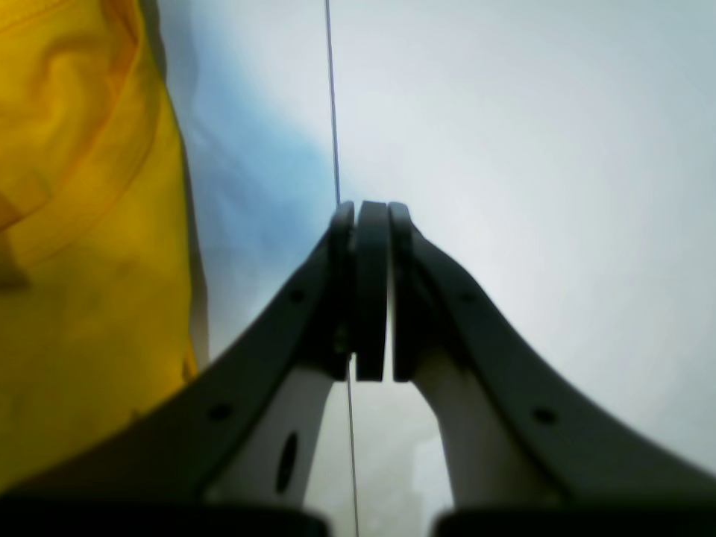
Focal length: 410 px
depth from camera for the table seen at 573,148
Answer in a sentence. The depth is 7.5 inches.
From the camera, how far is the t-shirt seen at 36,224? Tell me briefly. Roughly 6.7 inches from the viewpoint.
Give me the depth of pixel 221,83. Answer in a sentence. It's 7.0 inches away.
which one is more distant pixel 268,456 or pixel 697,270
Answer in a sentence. The more distant is pixel 697,270.
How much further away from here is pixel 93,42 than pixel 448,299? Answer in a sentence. The gap is 3.3 inches.
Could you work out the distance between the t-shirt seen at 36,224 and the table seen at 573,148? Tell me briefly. Close to 9.3 inches.
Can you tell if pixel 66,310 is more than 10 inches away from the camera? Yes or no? No
